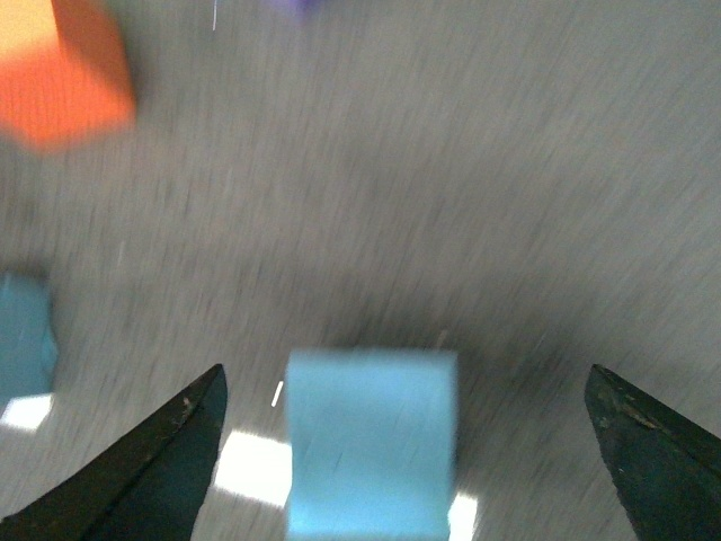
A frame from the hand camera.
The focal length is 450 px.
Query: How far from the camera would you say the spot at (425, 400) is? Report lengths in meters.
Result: It's 0.142 m away.
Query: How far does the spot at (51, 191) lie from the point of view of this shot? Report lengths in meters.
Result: I'd say 0.239 m.
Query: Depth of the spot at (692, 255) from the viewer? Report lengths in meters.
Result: 0.209 m from the camera.
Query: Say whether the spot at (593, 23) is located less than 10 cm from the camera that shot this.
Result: no
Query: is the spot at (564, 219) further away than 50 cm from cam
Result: no
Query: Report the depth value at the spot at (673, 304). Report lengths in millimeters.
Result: I'd estimate 206 mm.
